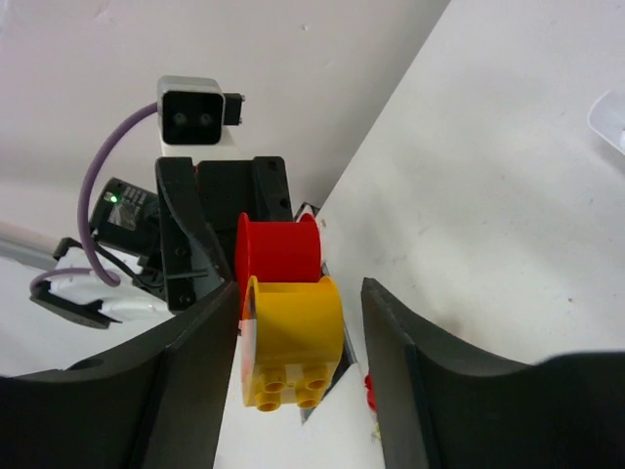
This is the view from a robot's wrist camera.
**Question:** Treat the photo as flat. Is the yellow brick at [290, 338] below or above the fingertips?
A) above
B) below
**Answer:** B

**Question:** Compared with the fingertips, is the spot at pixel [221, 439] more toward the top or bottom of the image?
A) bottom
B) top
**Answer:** A

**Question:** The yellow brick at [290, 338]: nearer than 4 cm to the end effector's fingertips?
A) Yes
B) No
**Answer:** A

